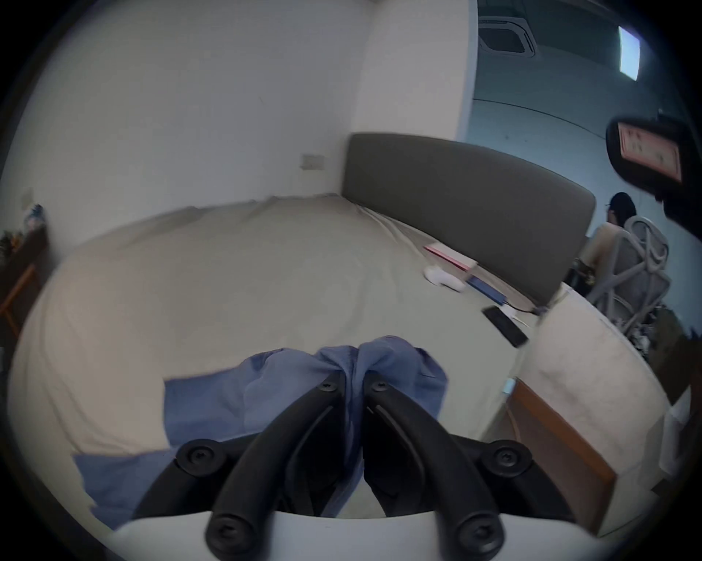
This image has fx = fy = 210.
Could you estimate how far pixel column 462, row 351 is from the camera?
[A] 9.3 inches
[B] 28.1 inches
[C] 16.2 inches
[C] 16.2 inches
I want the depth gap: how far behind pixel column 181, row 328 is pixel column 210, row 290?
[A] 3.1 inches
[B] 4.5 inches
[B] 4.5 inches
the depth at pixel column 313, row 152?
[A] 32.2 inches
[B] 48.8 inches
[C] 73.8 inches
[B] 48.8 inches
Need to know if pixel column 353, row 223 is further from the camera than pixel column 507, row 163.
[A] No
[B] Yes
[B] Yes
Depth of pixel column 195, row 177 from the viewer?
[A] 34.6 inches
[B] 13.7 inches
[C] 8.7 inches
[D] 21.8 inches
[A] 34.6 inches
What's the as-the-crow-flies distance from pixel column 462, row 351 to pixel column 353, row 223?
[A] 30.3 inches
[B] 16.8 inches
[A] 30.3 inches
